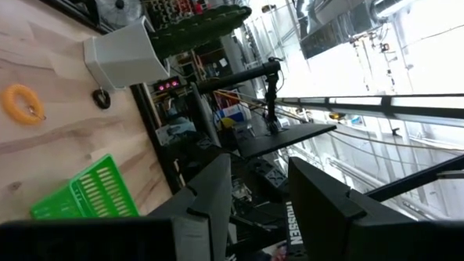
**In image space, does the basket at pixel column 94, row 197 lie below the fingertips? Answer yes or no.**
yes

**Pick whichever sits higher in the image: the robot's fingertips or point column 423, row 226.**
the robot's fingertips

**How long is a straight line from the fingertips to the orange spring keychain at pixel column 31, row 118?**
14.1 in

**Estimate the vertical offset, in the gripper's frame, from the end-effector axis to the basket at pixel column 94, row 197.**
down 6.9 in

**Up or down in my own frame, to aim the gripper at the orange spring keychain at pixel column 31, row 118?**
down

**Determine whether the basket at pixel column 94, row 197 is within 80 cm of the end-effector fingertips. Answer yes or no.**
yes

